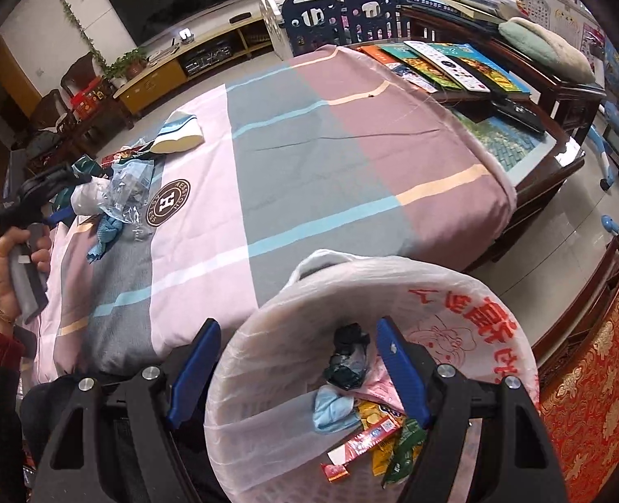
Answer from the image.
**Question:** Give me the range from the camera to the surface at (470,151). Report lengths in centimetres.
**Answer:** 23.7

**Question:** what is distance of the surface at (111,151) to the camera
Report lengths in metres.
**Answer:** 1.614

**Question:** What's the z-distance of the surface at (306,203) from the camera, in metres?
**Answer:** 0.252

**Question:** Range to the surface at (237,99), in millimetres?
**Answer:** 402

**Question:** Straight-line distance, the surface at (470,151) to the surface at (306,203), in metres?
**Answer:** 0.206

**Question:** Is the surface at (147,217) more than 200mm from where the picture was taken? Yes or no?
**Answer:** yes

